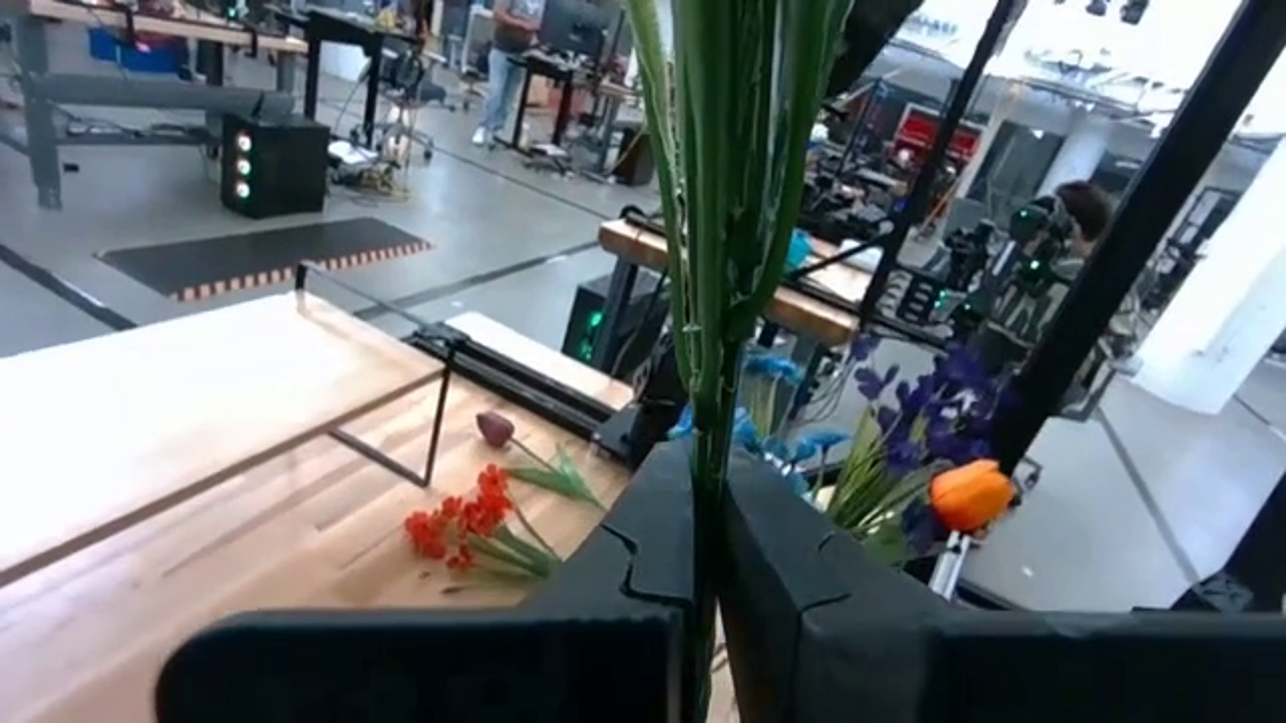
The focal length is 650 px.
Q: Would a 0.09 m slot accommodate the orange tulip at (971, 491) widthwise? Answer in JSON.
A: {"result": true}
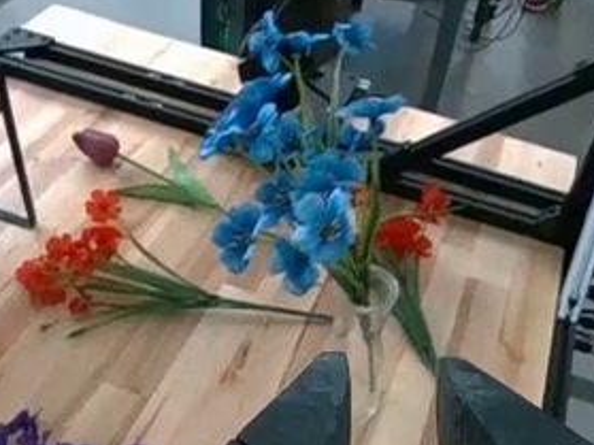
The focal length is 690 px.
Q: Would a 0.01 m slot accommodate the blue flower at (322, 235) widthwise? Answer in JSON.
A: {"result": false}
